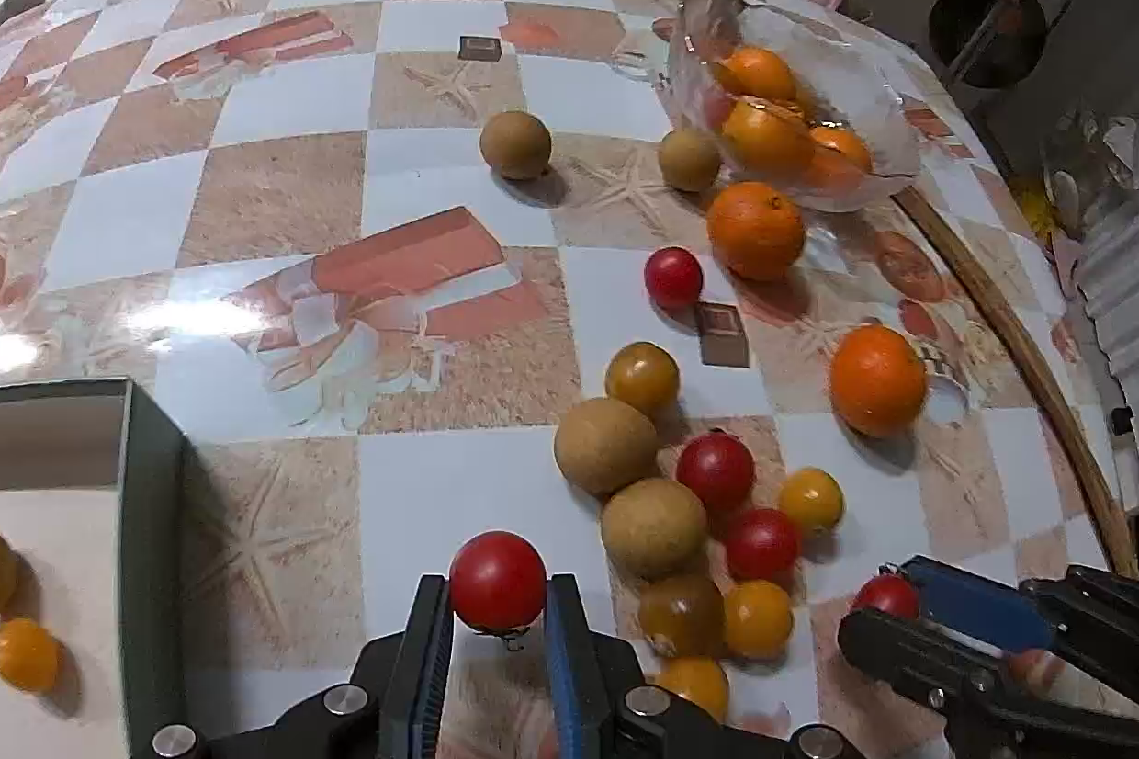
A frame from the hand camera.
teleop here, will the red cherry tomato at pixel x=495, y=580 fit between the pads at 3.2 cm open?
Yes.

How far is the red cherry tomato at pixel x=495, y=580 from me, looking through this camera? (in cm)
11.1

